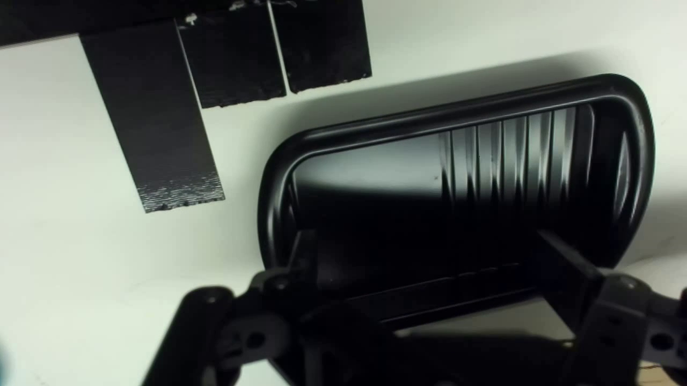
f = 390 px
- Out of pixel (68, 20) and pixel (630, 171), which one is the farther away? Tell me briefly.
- That would be pixel (630, 171).
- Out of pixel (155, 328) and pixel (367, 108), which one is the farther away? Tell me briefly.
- That would be pixel (155, 328).
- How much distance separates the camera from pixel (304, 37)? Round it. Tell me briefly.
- Roughly 23 cm.
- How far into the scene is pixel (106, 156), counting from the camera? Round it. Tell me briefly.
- Depth: 24 cm.
